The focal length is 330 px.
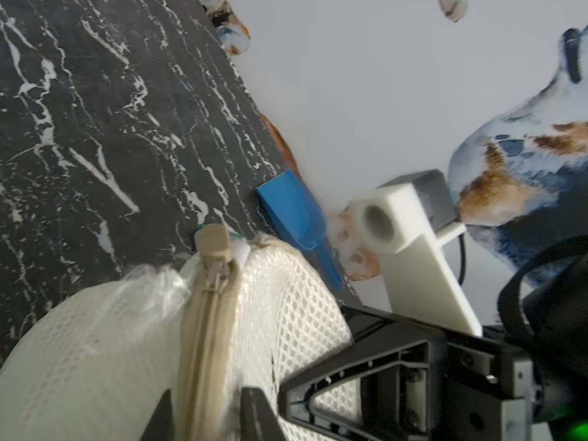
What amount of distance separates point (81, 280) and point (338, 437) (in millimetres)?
200

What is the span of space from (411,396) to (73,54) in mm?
393

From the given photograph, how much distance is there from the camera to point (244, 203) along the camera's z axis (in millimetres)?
448

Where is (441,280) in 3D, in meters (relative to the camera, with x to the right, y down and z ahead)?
(0.077, 0.031, 0.206)

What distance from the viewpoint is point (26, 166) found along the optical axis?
22.1cm

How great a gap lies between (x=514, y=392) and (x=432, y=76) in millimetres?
458

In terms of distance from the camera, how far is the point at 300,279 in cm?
17.4

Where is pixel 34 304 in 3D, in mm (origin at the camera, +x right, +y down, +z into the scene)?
(-177, 54, 195)

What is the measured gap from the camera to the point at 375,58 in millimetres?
564

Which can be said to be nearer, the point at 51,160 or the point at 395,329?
the point at 395,329

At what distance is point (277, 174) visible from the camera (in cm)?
55.5

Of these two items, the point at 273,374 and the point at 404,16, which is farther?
the point at 404,16

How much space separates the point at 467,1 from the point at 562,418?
0.469 m

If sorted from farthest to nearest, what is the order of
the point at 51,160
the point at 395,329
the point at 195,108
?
the point at 195,108
the point at 51,160
the point at 395,329

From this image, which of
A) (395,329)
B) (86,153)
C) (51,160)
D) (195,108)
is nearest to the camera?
(395,329)

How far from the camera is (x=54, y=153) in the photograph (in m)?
0.244

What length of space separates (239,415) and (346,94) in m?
0.575

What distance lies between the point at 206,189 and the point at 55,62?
0.199 m

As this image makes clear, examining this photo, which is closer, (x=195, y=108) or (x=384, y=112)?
(x=195, y=108)

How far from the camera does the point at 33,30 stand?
0.880 ft

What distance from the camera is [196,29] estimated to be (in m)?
0.521

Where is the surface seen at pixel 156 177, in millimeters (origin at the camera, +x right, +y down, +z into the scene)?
(-147, -44, 331)

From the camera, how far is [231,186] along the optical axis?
439 mm
